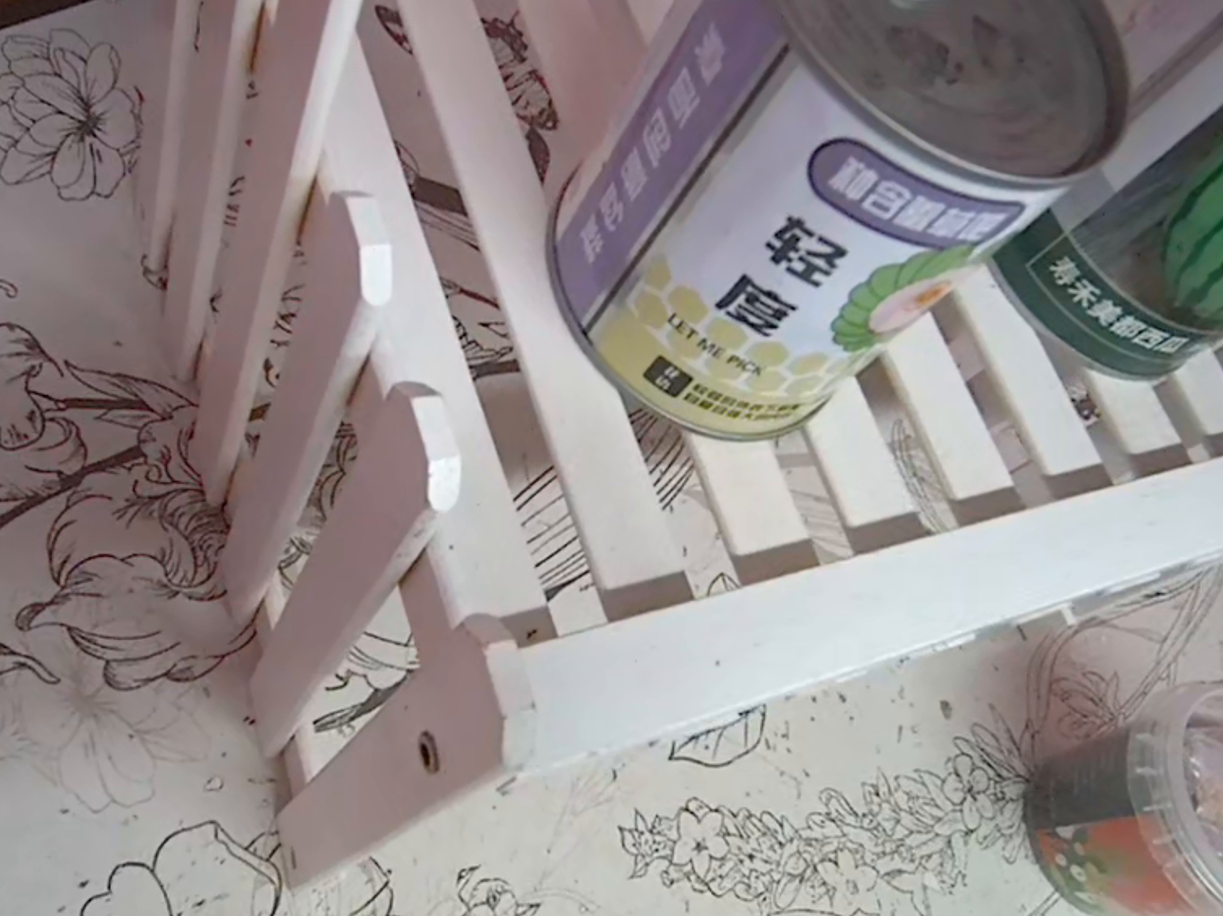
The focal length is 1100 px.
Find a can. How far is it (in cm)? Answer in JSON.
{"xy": [882, 82], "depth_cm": 16.7}
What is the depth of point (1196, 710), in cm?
34.3
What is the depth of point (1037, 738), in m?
0.397
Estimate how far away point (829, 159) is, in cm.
16.9
